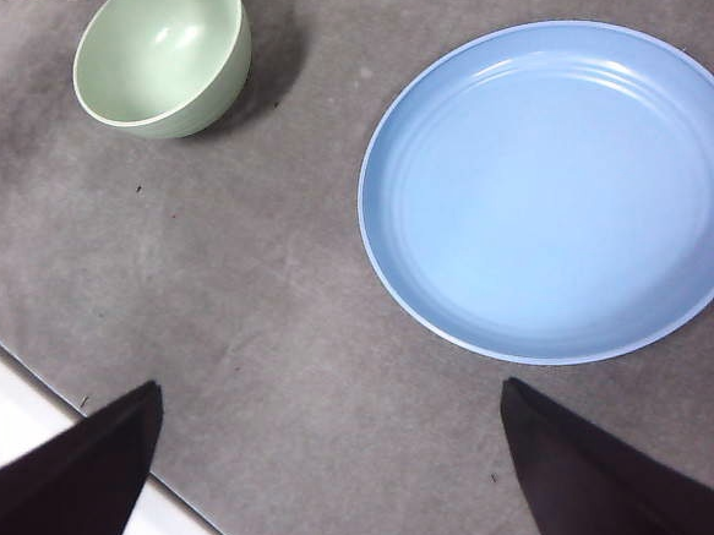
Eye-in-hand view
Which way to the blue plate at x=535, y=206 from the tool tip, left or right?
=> Right.
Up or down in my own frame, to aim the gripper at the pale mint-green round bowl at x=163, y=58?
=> Up.
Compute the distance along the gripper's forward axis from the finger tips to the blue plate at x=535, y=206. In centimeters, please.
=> 20.0 cm.
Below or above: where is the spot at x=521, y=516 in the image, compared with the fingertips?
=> Below.
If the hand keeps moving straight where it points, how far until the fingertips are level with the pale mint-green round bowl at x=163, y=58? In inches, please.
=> 14.4 in.
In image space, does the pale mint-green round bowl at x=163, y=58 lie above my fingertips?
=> Yes.
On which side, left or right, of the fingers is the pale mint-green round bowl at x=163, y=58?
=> Left.
